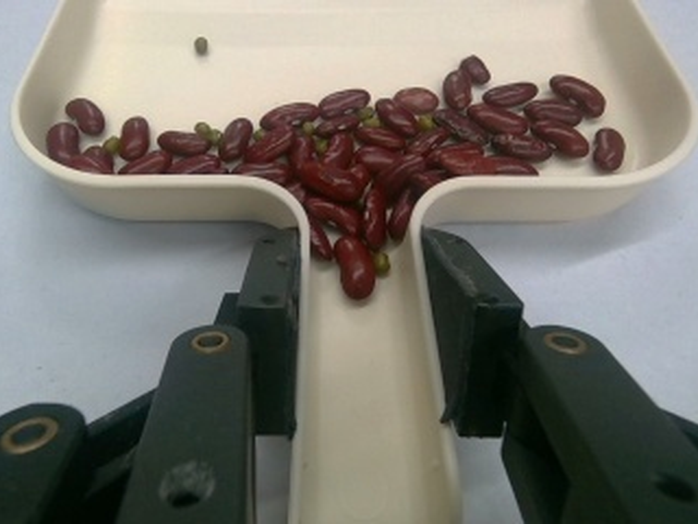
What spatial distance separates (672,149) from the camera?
112 mm

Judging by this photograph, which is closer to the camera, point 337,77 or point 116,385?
point 116,385

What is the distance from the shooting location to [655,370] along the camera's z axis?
11.1 centimetres

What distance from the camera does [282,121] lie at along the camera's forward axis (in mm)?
124

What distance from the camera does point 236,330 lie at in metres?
0.069

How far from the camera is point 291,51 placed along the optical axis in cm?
15.3

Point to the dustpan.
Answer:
[371,42]

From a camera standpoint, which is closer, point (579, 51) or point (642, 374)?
point (642, 374)

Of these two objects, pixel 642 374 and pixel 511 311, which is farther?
pixel 642 374

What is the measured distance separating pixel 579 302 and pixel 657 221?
3.6cm

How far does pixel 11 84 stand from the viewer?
0.145 meters

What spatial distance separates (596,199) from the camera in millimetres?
106

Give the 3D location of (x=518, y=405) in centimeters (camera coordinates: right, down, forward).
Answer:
(2.4, 2.0, 6.9)

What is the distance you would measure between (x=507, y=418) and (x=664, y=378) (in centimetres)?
6.1

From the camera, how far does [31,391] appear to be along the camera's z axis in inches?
3.86

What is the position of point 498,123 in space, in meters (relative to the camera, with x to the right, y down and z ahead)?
(0.038, -0.036, 0.126)

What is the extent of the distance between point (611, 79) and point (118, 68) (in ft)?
0.486

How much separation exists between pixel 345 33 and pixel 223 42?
41 millimetres
